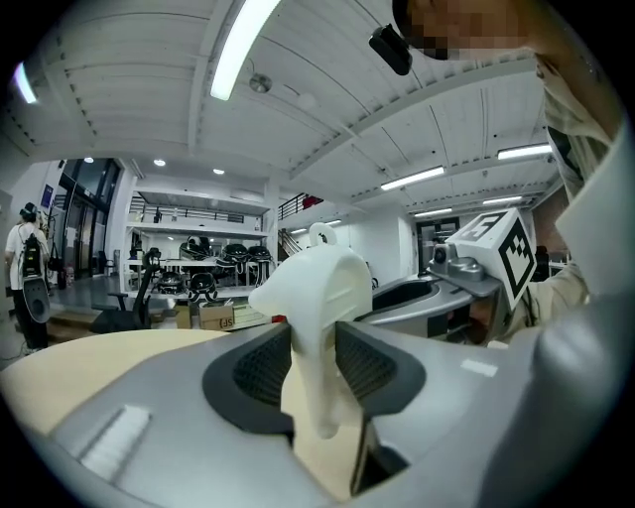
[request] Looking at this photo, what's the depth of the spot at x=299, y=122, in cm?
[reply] 168 centimeters.
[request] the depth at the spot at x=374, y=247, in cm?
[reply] 494 centimeters.
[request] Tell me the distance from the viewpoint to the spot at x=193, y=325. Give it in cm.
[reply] 148 centimeters.
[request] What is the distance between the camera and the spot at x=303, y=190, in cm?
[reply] 330 centimeters.
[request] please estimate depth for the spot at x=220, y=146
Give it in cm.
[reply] 196 centimeters.
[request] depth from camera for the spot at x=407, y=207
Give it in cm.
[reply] 483 centimeters.
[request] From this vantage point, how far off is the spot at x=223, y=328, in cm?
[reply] 155 centimeters.
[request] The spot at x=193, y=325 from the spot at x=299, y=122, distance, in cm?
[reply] 304 centimeters.
